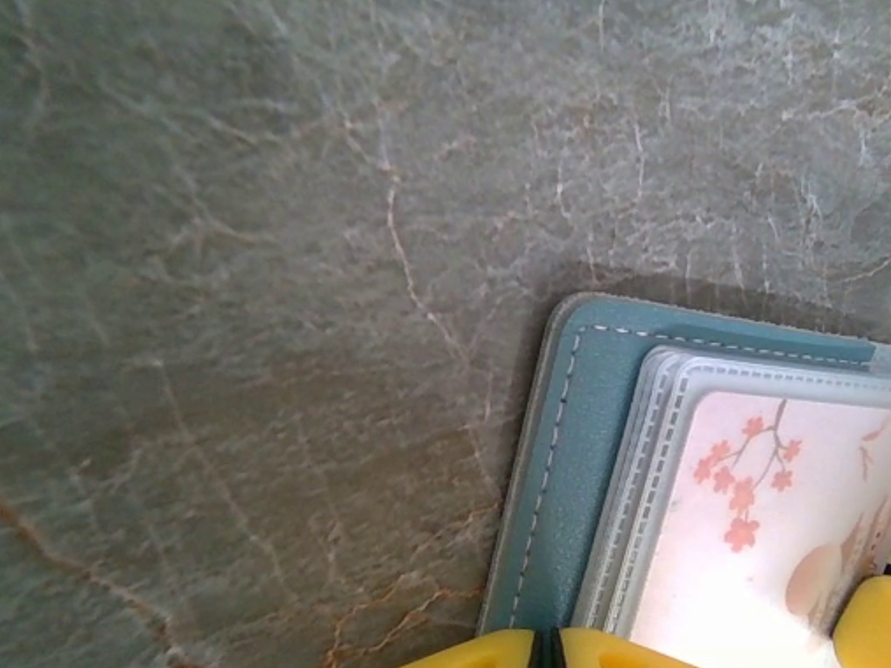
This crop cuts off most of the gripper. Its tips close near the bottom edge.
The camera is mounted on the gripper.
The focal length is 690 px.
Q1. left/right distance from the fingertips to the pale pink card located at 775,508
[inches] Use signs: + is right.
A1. +1.3

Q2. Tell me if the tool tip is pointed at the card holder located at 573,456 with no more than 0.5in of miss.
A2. no

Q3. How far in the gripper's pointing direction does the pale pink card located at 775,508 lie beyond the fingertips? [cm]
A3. 1.4

